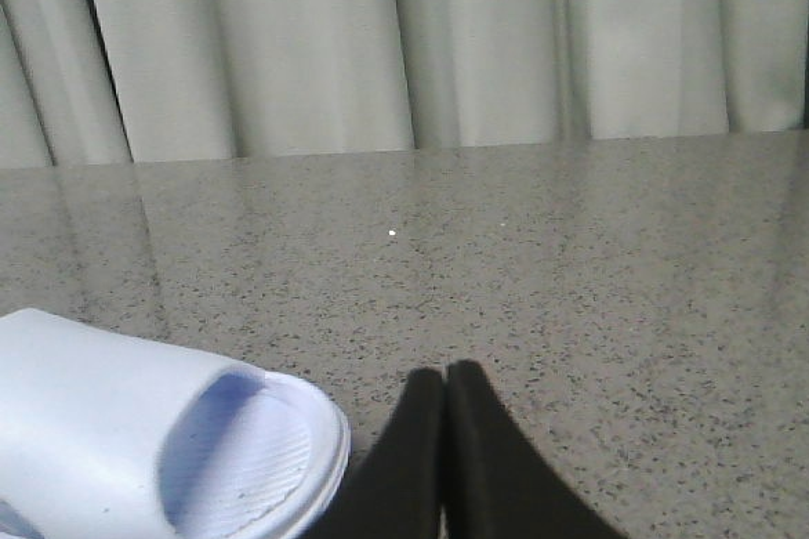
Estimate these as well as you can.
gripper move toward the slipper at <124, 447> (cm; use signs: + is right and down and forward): (-9.1, +5.3, +6.1)
